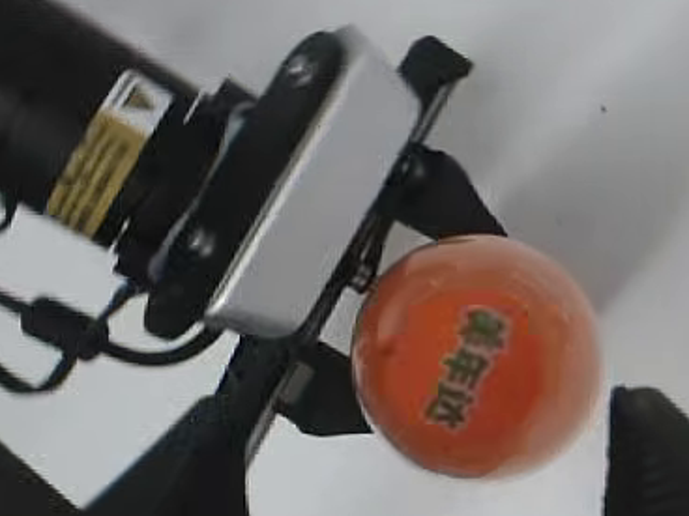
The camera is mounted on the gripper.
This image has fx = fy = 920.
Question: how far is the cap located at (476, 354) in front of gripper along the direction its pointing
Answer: 4.3 centimetres.

